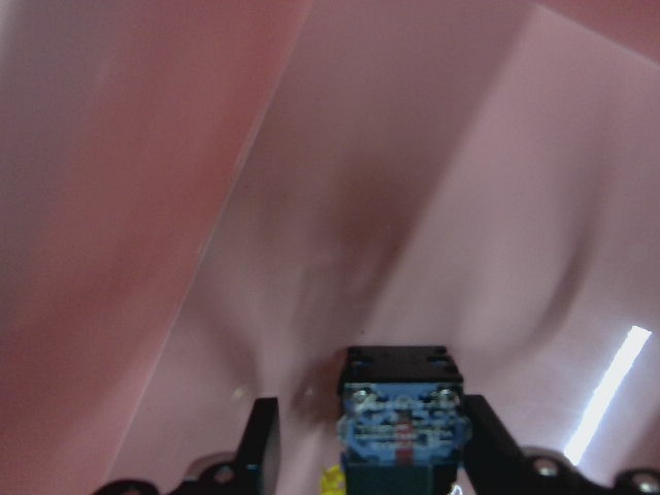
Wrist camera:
distance from the button at (399, 423) to the point at (575, 239)	7.8 cm
the button at (399, 423) depth from viewpoint	12.9 cm
lens-to-point at (294, 215) distance	15.1 cm
the point at (575, 239) z-depth	14.7 cm
distance from camera to the point at (390, 397)	12.9 cm
distance camera to the point at (438, 322)	15.4 cm
depth at the point at (527, 244)	14.8 cm
